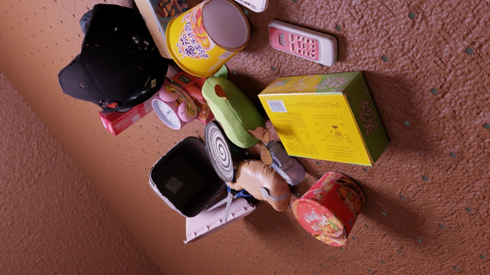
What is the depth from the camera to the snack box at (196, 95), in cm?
104.8
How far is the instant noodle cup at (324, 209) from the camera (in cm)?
89.3
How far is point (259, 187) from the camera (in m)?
1.047
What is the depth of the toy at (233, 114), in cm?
89.4
